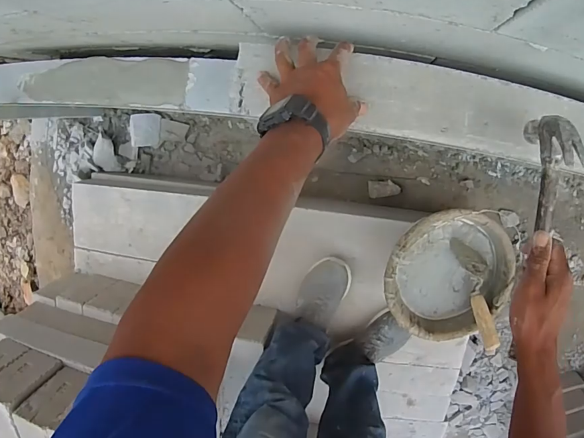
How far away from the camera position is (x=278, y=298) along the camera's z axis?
1.072m

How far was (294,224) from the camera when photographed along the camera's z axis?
1075 mm

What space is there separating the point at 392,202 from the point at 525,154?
0.701 meters

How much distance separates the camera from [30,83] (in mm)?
782

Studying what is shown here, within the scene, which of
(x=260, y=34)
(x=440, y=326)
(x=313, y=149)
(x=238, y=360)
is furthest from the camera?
(x=238, y=360)

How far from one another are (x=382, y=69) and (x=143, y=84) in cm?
48.5

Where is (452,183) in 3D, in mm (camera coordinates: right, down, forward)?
(459, -102, 1120)

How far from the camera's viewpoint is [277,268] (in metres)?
1.076

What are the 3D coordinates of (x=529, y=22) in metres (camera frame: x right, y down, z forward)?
(0.217, -0.186, 0.306)

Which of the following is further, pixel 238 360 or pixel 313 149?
pixel 238 360

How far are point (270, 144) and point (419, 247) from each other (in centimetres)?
57.6

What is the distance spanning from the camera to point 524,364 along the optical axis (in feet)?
1.174

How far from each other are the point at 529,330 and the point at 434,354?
0.743 m

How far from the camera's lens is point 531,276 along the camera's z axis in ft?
1.201

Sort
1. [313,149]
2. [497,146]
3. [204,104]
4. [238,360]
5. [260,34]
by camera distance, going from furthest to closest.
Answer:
[238,360]
[204,104]
[260,34]
[497,146]
[313,149]

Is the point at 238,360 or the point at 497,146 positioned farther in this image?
the point at 238,360

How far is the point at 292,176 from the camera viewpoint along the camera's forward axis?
346mm

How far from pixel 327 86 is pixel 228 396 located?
78.8cm

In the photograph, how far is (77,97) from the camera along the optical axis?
2.535 feet

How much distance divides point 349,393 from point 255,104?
653 millimetres

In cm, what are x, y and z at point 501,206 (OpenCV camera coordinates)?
(60.9, -3.6, 108.9)

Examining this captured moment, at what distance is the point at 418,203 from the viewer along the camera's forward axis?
1.160 metres

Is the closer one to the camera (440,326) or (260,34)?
(260,34)
